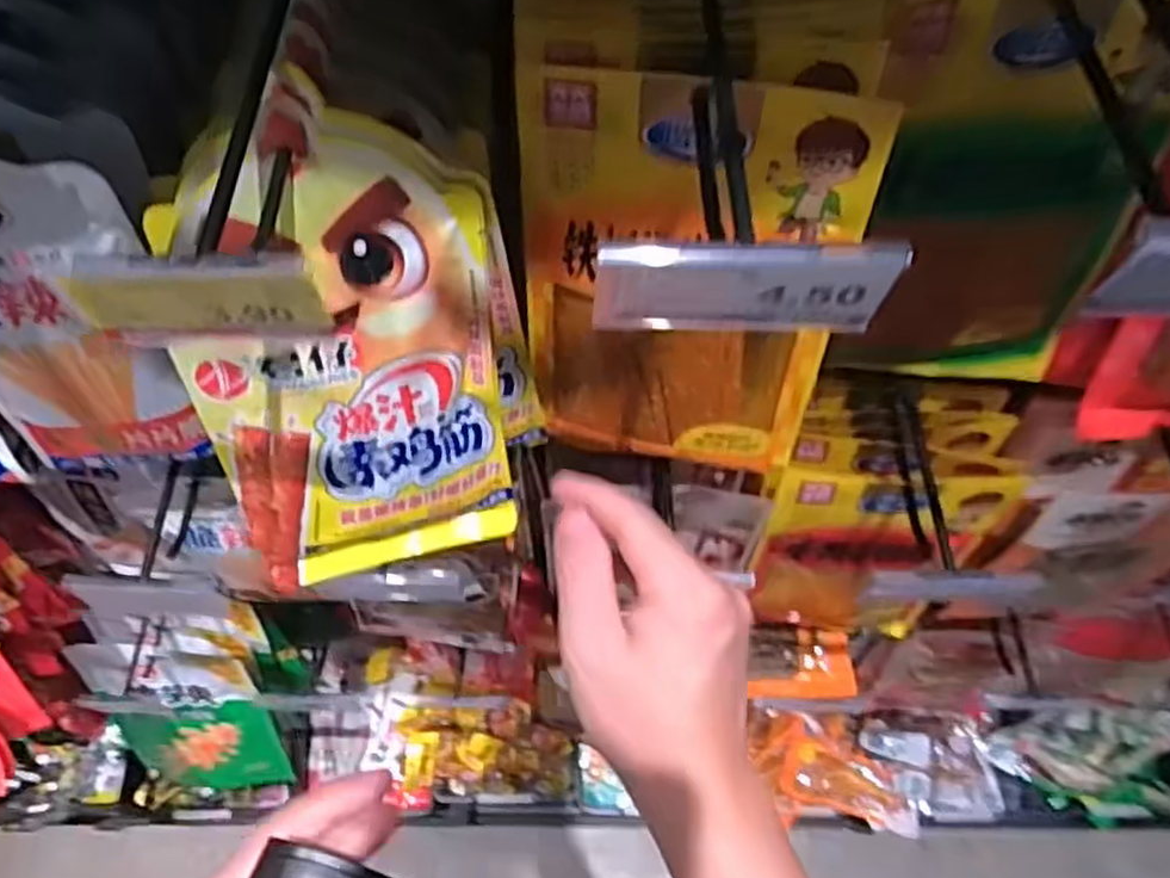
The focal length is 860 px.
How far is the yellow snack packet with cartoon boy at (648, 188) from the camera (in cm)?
46.4
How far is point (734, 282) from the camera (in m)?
0.291
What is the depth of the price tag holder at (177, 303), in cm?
30.4
